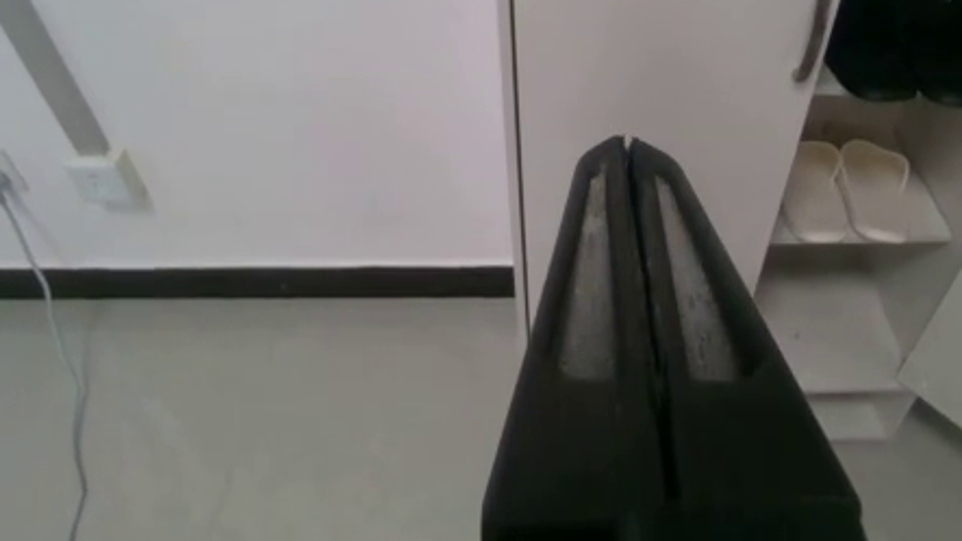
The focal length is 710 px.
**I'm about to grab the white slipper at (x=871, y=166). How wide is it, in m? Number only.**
0.086

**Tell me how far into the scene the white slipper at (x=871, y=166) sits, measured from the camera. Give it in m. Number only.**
0.960

